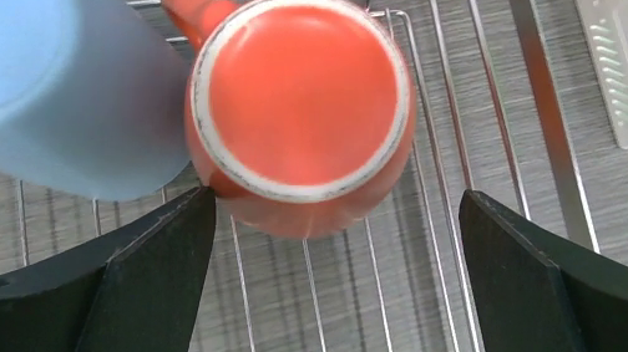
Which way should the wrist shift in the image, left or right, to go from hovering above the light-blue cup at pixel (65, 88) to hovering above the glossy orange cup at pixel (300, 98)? right
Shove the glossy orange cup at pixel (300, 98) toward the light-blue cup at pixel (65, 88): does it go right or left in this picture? left
